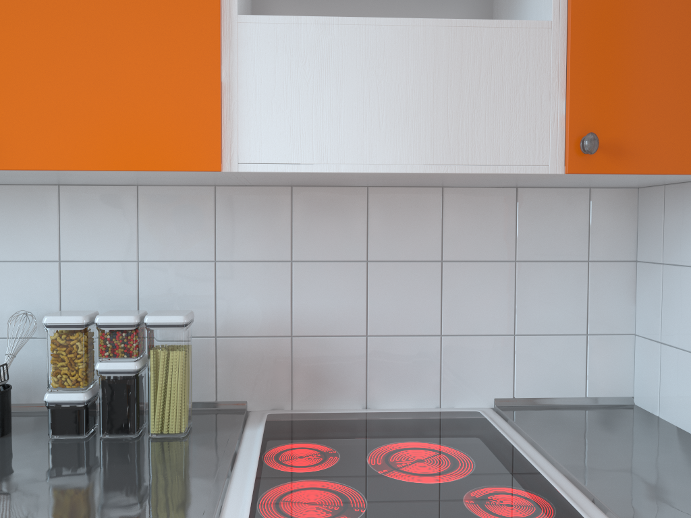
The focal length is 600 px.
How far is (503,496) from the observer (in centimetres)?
99

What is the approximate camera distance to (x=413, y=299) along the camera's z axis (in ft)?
4.89

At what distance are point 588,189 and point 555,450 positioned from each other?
0.66 meters

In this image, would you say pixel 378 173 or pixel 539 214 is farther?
pixel 539 214

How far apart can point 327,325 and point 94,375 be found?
0.55 meters

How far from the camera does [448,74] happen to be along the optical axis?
1125 millimetres

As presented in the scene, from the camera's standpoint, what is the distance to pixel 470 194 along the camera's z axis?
1486 mm

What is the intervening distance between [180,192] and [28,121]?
425 mm

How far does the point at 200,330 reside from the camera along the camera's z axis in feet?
4.82

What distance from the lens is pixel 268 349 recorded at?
148 cm

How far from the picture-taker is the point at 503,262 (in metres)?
1.50

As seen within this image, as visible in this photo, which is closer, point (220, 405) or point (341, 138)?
point (341, 138)

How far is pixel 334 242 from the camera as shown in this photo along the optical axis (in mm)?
1476

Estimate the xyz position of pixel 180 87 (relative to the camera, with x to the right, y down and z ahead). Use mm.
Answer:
(-268, -301, 1091)

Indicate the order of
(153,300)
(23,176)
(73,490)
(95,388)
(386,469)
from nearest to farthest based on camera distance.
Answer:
1. (73,490)
2. (386,469)
3. (23,176)
4. (95,388)
5. (153,300)

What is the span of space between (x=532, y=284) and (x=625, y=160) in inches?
17.8

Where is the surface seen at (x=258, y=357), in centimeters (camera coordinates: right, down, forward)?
(-17, 26, 148)

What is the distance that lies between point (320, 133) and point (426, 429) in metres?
0.69

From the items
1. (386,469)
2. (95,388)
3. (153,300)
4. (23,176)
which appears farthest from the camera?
(153,300)

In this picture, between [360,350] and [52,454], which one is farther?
[360,350]

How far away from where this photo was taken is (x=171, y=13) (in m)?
1.09

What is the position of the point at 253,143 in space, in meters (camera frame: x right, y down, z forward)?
(-0.14, -0.20, 1.11)

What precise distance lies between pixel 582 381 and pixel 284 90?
1043mm
